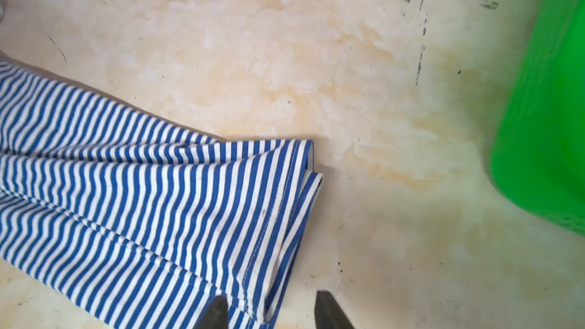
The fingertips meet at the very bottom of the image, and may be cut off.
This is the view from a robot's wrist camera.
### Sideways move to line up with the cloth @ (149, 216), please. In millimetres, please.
Left: 102 millimetres.

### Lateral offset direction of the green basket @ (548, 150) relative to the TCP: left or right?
Right.

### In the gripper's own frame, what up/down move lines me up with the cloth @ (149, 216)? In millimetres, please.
Down: 34 millimetres.

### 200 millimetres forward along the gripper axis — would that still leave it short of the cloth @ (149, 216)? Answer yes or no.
No.

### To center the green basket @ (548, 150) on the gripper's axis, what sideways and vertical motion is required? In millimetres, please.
Right: 148 millimetres and up: 43 millimetres.

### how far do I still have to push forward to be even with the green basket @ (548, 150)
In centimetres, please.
5.5 centimetres.

